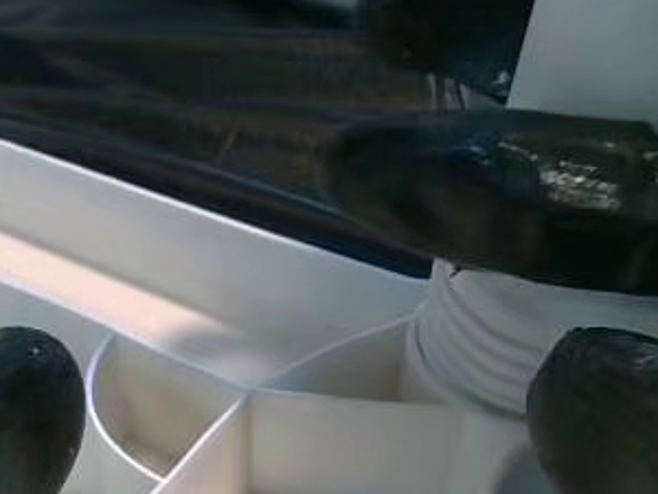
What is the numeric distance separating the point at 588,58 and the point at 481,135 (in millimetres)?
23

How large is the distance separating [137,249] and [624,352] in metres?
0.17

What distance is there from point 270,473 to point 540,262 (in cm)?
7.6

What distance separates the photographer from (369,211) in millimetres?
145

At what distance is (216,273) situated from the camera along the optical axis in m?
0.23

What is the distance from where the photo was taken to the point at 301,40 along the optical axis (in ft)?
1.32

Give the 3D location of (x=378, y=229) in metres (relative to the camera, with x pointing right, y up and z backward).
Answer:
(0.008, 0.003, -0.149)

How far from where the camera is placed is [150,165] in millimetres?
307

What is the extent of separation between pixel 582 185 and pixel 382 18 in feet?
0.27

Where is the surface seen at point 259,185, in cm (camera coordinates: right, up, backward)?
(-2.4, 2.0, -29.8)

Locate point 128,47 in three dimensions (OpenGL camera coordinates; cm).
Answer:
(-8.9, 8.9, -39.2)

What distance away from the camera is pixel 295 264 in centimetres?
21.5

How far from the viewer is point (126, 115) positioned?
33.8cm

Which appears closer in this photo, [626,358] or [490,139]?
[626,358]

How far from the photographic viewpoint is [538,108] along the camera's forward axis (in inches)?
5.96

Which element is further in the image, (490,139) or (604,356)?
(490,139)

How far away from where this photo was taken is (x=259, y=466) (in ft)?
0.59

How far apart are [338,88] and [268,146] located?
2.19 inches

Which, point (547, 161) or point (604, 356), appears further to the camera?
point (547, 161)

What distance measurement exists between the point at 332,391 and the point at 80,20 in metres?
0.30

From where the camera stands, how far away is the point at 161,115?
13.41 inches
